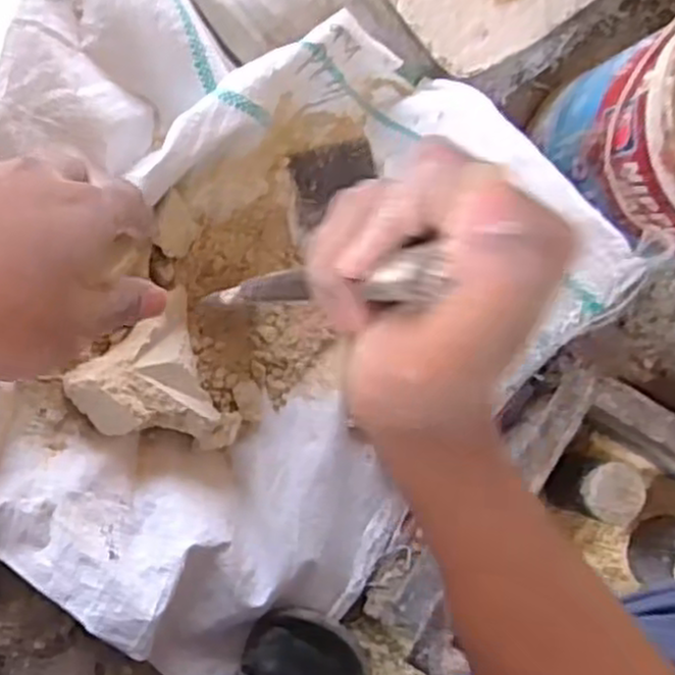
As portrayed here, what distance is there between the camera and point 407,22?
65.0 cm

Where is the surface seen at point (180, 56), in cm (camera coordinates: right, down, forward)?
(-11.8, -20.3, 55.5)

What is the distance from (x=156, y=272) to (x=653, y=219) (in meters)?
0.358

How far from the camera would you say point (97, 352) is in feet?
1.902

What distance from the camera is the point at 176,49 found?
0.553 m

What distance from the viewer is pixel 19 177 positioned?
0.843 ft

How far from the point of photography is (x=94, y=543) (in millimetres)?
539

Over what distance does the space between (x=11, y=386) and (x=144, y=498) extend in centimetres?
14.0

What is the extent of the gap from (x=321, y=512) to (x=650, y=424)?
24.6 cm

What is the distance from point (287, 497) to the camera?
63.0 centimetres

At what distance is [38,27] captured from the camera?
1.578 ft

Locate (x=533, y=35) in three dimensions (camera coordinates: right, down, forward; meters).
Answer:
(0.145, -0.240, 0.683)

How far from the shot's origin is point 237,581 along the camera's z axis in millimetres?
594

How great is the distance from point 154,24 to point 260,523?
0.389 meters

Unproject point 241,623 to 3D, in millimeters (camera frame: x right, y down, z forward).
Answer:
(-84, 239, 627)

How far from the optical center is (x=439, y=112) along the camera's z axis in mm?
632

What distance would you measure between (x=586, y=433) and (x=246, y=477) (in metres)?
0.267
